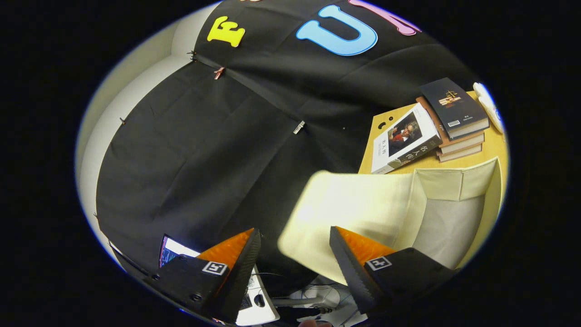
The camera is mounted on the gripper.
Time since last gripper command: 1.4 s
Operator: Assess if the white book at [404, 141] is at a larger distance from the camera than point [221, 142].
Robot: Nope.
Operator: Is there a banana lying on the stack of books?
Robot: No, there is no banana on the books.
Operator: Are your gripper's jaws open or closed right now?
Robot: They are open.
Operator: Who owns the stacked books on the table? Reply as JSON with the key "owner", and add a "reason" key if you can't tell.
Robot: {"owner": null, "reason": "The photo doesn't show who owns the books."}
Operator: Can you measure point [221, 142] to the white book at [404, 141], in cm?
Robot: 82.9 cm.
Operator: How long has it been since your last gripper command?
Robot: 1.4 s
